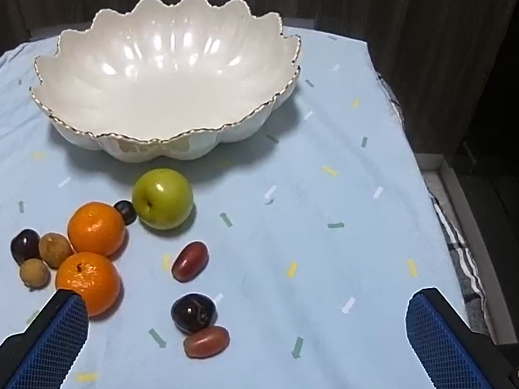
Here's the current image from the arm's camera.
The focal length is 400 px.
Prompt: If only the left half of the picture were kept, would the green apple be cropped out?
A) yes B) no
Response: B) no

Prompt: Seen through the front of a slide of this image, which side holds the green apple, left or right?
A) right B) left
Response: B) left

